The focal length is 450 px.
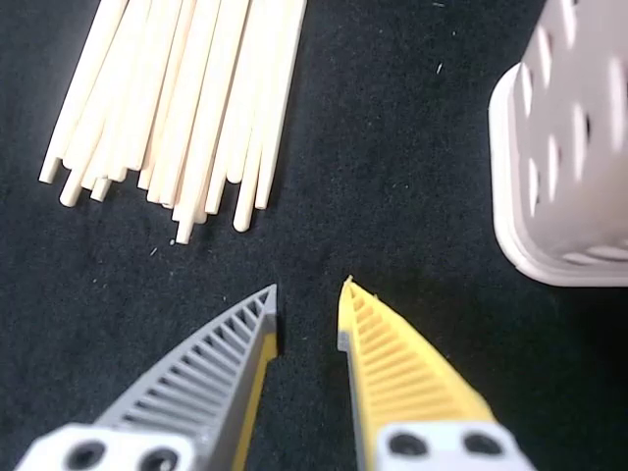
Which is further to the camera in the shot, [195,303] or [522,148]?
[195,303]

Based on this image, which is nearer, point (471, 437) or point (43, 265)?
point (471, 437)

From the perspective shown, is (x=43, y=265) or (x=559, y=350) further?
(x=43, y=265)

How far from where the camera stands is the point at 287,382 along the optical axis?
5.76 inches

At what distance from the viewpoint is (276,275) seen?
0.154 m

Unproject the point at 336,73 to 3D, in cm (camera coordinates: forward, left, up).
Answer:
(16.3, -1.2, 5.7)

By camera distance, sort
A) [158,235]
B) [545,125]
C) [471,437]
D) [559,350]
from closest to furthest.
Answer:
[471,437], [545,125], [559,350], [158,235]

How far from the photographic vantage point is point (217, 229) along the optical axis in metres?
0.161

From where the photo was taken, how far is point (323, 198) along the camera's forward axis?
0.155 m

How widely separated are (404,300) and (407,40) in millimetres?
91

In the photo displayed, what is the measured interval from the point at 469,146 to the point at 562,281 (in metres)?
0.050

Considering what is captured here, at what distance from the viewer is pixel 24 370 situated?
6.59 inches

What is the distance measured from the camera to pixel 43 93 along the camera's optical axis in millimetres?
190

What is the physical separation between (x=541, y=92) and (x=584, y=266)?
2.01 inches

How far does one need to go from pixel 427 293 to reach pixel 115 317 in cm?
11.1

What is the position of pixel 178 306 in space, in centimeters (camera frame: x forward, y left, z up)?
(15.9, 4.5, -2.7)

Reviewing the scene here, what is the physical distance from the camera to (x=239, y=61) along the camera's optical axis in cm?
16.8

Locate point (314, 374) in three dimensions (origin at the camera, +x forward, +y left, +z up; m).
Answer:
(0.145, -0.004, -0.047)

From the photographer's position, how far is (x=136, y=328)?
16.1cm

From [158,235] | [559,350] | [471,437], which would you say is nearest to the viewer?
[471,437]

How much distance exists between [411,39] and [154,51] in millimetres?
98

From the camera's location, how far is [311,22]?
0.169 m

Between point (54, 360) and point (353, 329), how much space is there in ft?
0.405
